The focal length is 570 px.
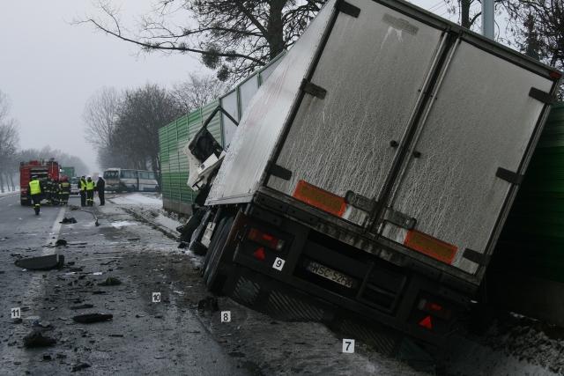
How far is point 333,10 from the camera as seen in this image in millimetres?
4887

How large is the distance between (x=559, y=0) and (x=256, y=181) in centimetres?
720

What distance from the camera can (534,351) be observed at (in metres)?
5.38

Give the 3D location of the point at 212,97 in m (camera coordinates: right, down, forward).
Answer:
(-6.40, -8.40, 53.22)

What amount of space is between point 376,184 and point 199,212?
22.8ft

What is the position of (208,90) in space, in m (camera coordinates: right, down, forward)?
(-7.02, -9.33, 54.84)

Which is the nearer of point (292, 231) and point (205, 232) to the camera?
point (292, 231)

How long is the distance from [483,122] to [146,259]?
286 inches

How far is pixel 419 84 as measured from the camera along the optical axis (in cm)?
493

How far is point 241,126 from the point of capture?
9.12 m

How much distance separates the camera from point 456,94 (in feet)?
16.2

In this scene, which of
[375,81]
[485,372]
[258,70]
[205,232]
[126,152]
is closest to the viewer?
[375,81]

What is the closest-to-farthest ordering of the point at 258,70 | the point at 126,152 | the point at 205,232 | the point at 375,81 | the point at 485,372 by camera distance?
the point at 375,81
the point at 485,372
the point at 205,232
the point at 258,70
the point at 126,152

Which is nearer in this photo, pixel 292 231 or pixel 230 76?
pixel 292 231

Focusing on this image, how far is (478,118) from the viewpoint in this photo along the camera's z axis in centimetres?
493

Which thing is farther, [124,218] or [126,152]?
[126,152]

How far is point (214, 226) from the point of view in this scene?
834 centimetres

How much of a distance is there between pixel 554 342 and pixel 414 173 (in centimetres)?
210

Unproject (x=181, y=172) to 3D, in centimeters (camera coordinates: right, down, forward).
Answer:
(-374, -59, 2131)

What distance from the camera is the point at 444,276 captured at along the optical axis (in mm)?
5004

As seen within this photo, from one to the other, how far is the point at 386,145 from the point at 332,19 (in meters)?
1.17

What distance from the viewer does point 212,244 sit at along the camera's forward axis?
7.89 metres

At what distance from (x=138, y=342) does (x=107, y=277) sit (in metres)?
3.41
